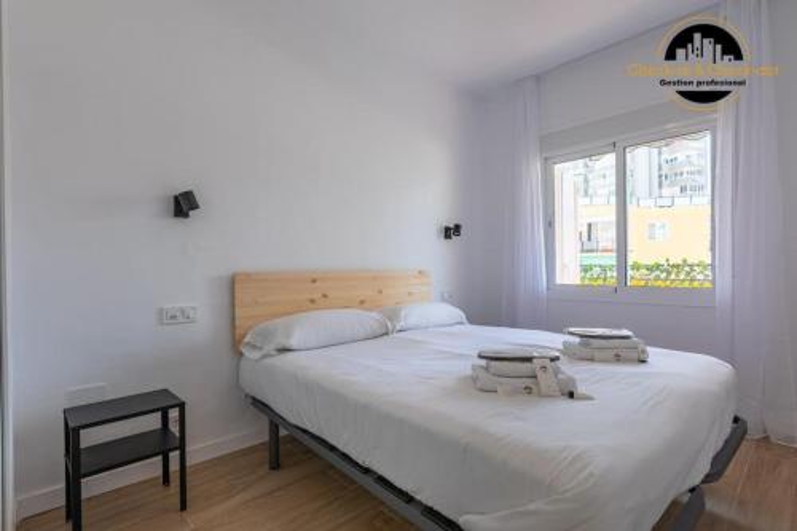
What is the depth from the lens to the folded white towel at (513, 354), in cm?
162.0
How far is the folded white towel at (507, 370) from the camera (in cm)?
154.8
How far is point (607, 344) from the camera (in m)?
1.982
